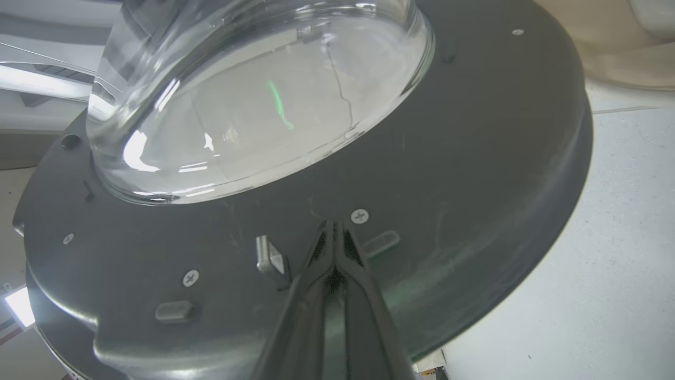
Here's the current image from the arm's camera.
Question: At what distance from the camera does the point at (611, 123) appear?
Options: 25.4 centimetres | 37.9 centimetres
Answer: 37.9 centimetres

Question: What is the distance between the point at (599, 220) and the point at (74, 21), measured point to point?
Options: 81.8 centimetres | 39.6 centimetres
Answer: 81.8 centimetres

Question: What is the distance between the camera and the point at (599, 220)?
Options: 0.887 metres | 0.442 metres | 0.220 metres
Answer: 0.442 metres

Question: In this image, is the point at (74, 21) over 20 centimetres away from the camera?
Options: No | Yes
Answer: Yes

